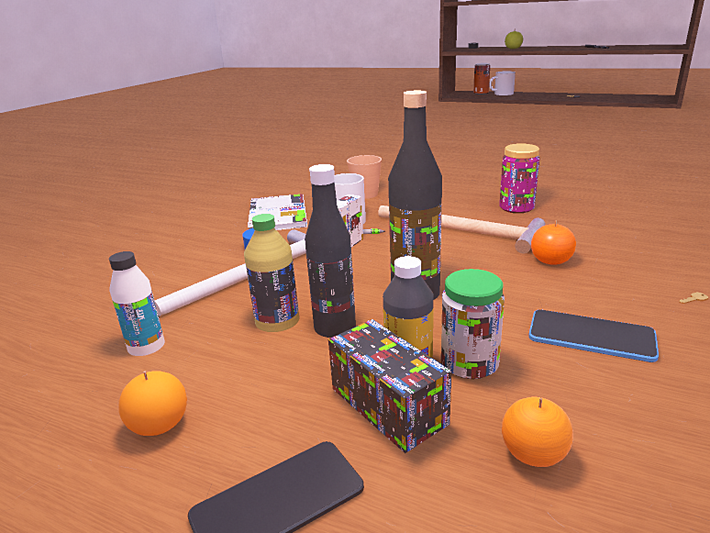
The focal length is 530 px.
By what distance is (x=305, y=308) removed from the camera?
0.80m

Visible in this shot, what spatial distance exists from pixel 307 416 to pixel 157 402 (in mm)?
160

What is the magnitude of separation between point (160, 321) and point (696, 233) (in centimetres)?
94.1

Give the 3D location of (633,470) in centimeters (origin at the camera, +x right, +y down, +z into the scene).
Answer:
(26.6, 19.4, 50.6)

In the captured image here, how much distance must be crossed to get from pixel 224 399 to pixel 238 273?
28.9 centimetres

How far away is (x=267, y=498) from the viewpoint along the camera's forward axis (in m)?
0.49

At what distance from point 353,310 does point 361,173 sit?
0.53 metres

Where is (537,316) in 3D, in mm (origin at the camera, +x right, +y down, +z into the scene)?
(253, 69, 736)

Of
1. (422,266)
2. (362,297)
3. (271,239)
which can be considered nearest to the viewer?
(271,239)

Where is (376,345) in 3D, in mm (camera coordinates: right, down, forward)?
(24, 87, 585)

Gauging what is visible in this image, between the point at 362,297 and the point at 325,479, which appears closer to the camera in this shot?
the point at 325,479

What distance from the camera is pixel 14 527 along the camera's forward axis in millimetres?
487

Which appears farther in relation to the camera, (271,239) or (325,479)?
(271,239)

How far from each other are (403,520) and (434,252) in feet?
1.29

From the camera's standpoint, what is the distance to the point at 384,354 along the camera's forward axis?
1.867 ft

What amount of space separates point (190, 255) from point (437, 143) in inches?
36.55

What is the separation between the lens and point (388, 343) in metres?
0.59

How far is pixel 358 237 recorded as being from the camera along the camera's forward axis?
1.00 m

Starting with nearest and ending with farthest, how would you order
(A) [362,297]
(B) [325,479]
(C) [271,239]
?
1. (B) [325,479]
2. (C) [271,239]
3. (A) [362,297]

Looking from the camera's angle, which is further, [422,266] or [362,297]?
[362,297]

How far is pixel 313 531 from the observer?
46.7 centimetres

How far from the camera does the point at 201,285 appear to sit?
0.84 meters

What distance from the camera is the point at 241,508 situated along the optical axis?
482mm
